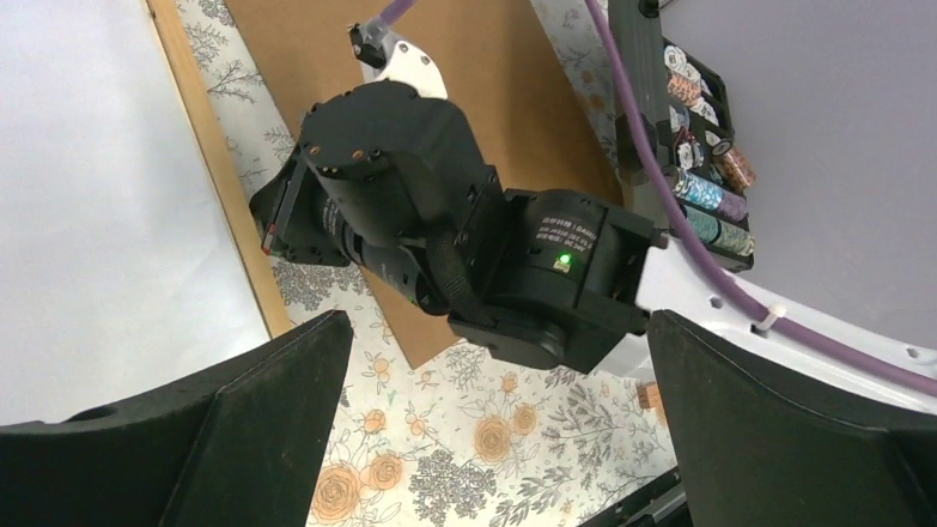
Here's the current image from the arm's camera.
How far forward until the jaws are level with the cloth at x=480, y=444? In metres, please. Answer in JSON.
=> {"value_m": 0.081}
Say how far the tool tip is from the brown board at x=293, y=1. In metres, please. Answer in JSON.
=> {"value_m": 0.441}
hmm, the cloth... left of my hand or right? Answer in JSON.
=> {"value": "left"}
